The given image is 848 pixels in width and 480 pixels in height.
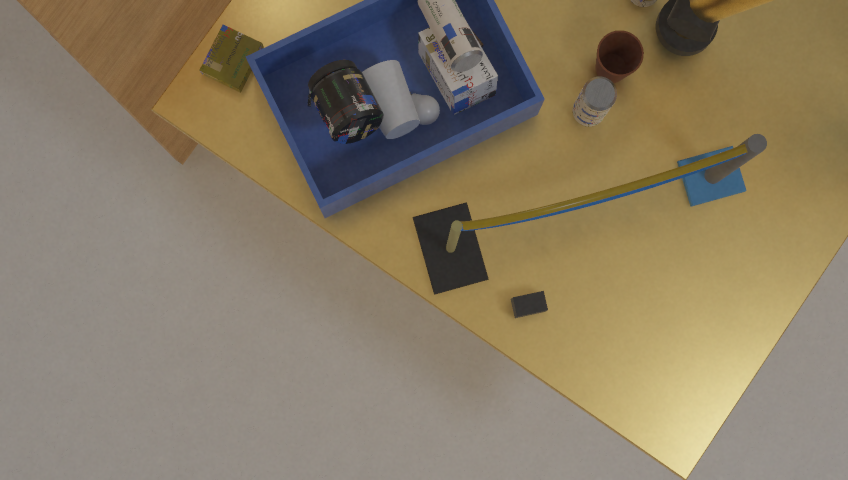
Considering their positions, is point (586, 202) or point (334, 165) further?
point (334, 165)

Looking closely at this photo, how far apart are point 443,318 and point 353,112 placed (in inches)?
40.54

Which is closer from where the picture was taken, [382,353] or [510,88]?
[510,88]

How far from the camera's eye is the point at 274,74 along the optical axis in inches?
88.05

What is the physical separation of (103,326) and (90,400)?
0.160m

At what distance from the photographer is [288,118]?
2.229 m

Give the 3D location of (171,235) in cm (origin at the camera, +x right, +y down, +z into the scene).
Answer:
(-54.8, -1.0, 301.8)

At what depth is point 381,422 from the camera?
9.771ft

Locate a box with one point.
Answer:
(230,58)

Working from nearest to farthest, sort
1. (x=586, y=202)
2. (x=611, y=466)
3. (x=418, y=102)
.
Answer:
(x=586, y=202) → (x=418, y=102) → (x=611, y=466)

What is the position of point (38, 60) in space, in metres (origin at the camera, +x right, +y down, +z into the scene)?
(-0.847, -0.394, 3.057)

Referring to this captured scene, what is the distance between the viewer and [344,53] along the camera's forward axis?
2.241m

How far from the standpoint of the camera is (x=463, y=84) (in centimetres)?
213.0

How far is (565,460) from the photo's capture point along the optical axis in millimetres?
2973

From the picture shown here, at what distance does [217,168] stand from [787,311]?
1.347 m

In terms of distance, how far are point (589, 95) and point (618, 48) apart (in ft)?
0.512

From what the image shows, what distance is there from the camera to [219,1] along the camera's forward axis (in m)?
2.533

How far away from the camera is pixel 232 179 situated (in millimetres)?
3033

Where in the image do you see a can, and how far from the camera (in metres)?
[594,101], 2.104 metres
